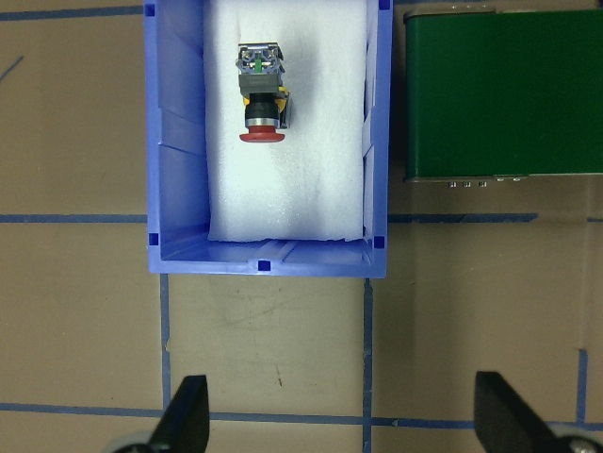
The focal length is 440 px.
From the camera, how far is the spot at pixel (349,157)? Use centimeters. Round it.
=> Roughly 46cm.
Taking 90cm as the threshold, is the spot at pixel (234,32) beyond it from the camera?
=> no
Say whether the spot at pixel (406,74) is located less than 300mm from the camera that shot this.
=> no
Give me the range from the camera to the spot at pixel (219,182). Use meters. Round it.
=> Its depth is about 0.47m.
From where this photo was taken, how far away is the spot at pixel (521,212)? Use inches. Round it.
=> 19in, roughly.
